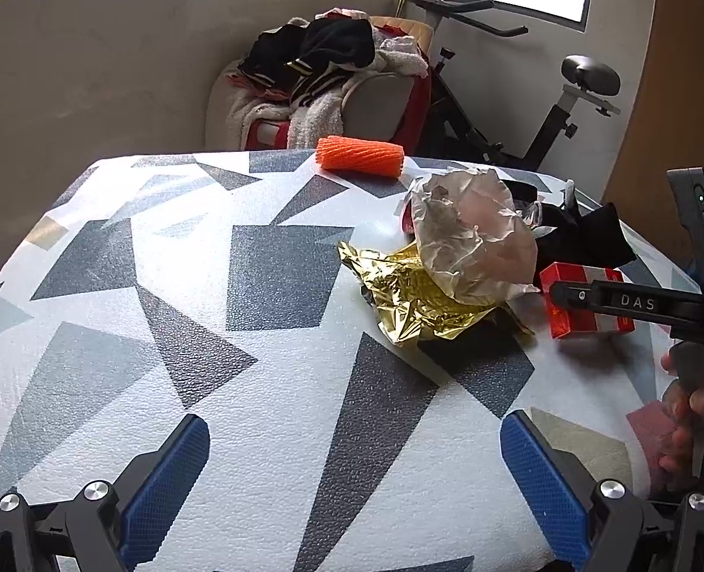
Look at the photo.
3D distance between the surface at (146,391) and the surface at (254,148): 0.925 m
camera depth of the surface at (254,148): 0.966 m
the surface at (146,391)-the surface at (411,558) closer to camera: the surface at (411,558)
